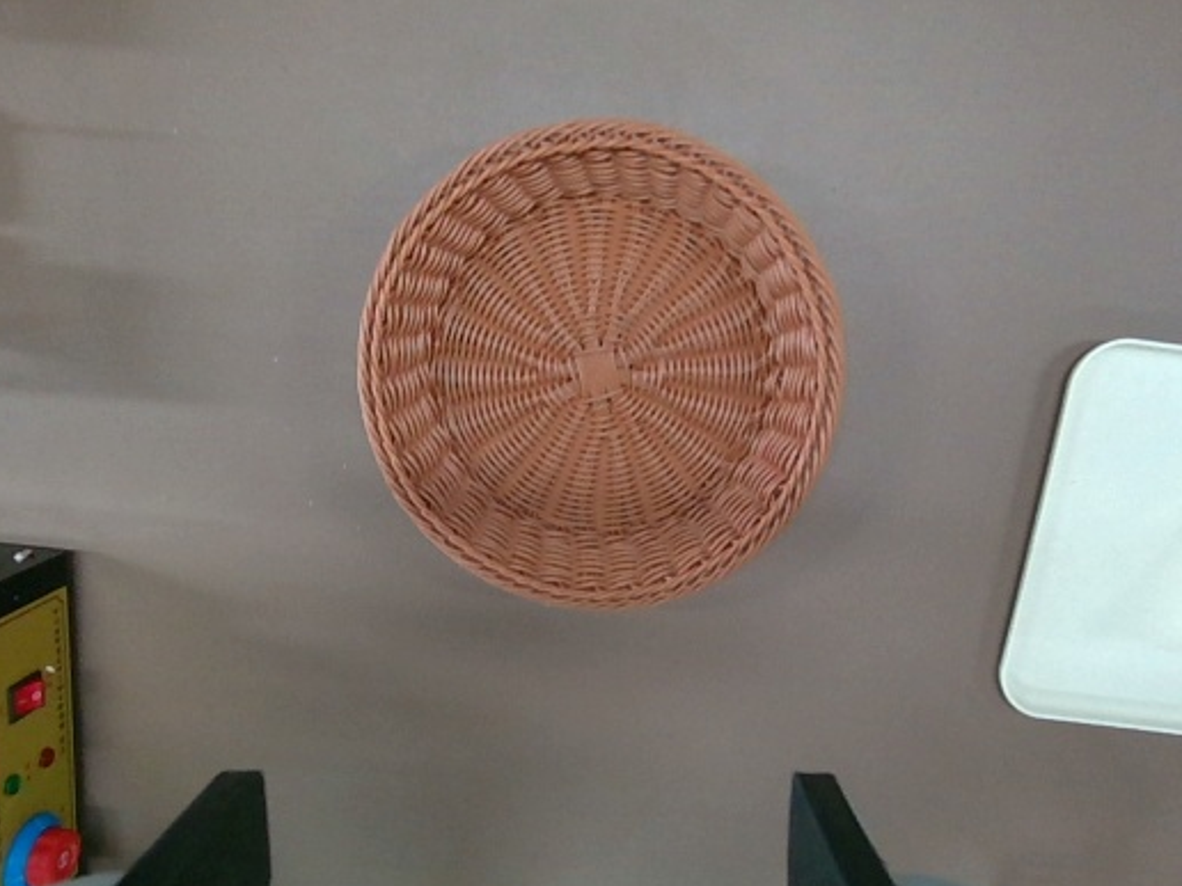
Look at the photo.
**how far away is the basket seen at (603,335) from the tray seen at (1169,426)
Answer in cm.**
38 centimeters

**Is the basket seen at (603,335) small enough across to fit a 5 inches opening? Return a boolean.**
false

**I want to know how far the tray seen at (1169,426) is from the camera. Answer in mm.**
581 millimeters

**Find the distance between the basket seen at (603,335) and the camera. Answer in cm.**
58 centimeters

